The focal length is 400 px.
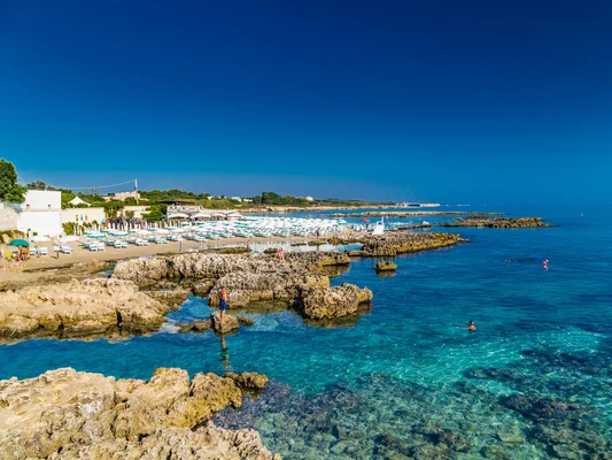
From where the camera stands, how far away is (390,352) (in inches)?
592

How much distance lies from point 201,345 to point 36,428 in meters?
8.16

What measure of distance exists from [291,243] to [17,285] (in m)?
30.2

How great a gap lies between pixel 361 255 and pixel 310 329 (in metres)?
24.3

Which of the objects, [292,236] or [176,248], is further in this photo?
[292,236]

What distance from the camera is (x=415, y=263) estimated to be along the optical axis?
36.6m

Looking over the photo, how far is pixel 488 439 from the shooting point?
367 inches

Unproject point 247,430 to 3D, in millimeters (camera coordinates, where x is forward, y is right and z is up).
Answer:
(7880, -1147, -3942)

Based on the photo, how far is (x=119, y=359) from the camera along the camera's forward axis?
14.3 metres

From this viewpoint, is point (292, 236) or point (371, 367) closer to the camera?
point (371, 367)

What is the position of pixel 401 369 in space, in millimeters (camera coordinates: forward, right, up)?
(13413, 3229, -4729)

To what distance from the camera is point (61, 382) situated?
973cm

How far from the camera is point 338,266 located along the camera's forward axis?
35552 mm

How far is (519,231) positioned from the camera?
7098cm

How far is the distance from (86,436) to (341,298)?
1389 centimetres

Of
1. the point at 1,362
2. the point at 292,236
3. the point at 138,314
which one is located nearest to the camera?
the point at 1,362

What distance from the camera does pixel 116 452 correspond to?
21.6ft

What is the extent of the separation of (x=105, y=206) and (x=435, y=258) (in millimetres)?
50365

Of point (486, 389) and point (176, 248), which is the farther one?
point (176, 248)

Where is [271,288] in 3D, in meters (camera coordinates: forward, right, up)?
(23.05, -1.97, -3.35)

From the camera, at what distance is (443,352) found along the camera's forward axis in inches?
588

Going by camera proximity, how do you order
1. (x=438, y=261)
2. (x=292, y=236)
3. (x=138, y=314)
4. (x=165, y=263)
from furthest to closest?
(x=292, y=236)
(x=438, y=261)
(x=165, y=263)
(x=138, y=314)

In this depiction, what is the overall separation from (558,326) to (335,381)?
1177 centimetres
